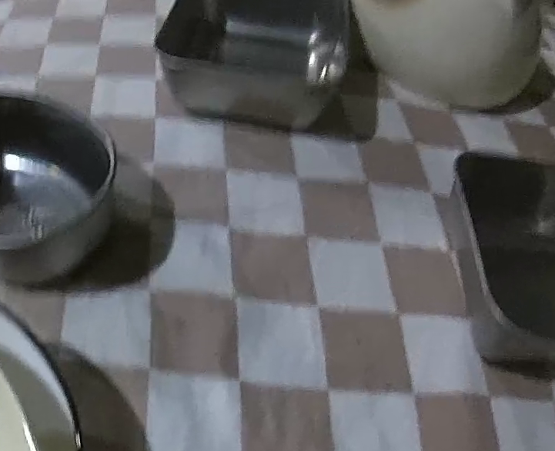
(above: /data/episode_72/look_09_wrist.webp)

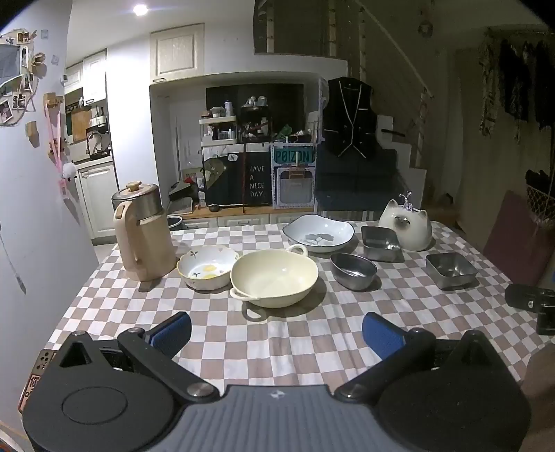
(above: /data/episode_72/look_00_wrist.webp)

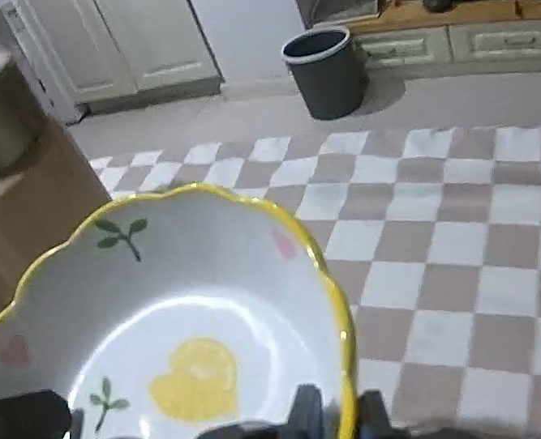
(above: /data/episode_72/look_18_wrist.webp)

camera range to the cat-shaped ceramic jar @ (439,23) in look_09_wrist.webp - 33 centimeters
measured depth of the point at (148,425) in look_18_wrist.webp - 17 centimeters
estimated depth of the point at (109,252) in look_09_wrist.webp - 26 centimeters
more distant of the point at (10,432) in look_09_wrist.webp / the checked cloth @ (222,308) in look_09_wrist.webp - the checked cloth @ (222,308) in look_09_wrist.webp
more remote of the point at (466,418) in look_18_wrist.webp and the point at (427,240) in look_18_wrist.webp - the point at (427,240) in look_18_wrist.webp
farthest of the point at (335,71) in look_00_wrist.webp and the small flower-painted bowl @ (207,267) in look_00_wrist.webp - the point at (335,71) in look_00_wrist.webp
